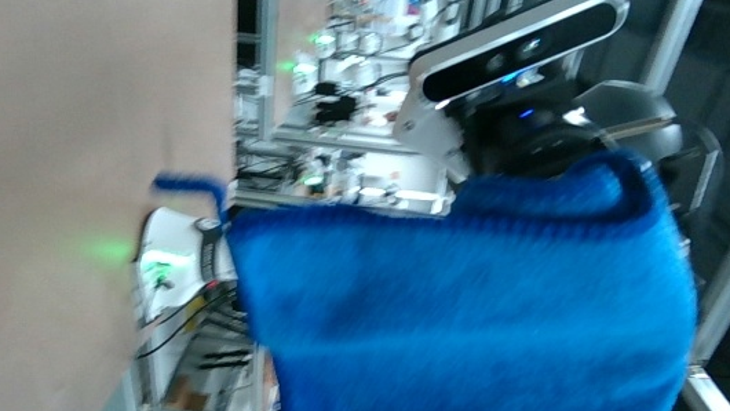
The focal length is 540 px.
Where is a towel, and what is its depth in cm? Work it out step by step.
Position in the image: (467, 320)
Edge pixels: (275, 363), (696, 294)
Span in the image = √((696 − 275)² + (363 − 294)²) = 427 px
True span ≈ 15.9 cm
Depth = focal length × true span / span in the image = 540 × 15.9 / 427 = 20.1 cm
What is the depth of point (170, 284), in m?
1.095
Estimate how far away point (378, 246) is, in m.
0.198
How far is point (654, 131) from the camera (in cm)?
38.2
